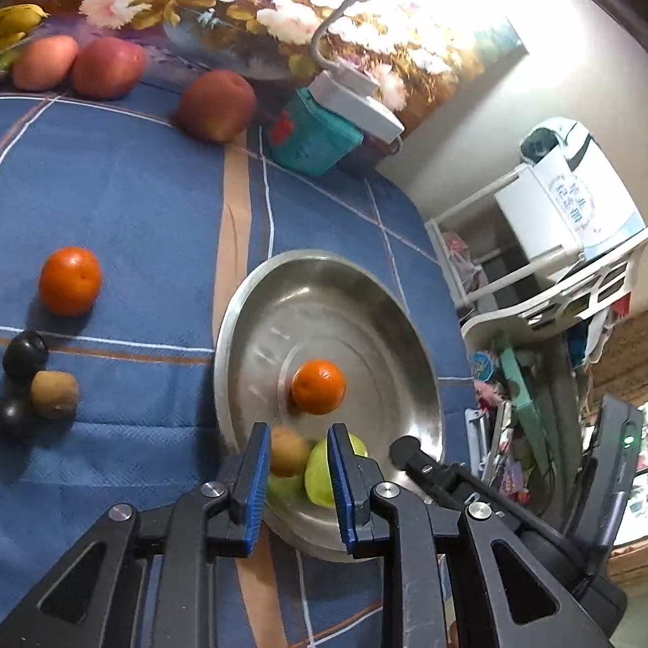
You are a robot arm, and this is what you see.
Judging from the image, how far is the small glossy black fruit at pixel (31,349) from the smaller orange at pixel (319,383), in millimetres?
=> Roughly 167 millimetres.
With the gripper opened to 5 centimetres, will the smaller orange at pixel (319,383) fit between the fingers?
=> Yes.
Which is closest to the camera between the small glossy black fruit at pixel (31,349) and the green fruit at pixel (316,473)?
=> The small glossy black fruit.
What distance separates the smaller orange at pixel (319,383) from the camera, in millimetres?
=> Roughly 194 millimetres.
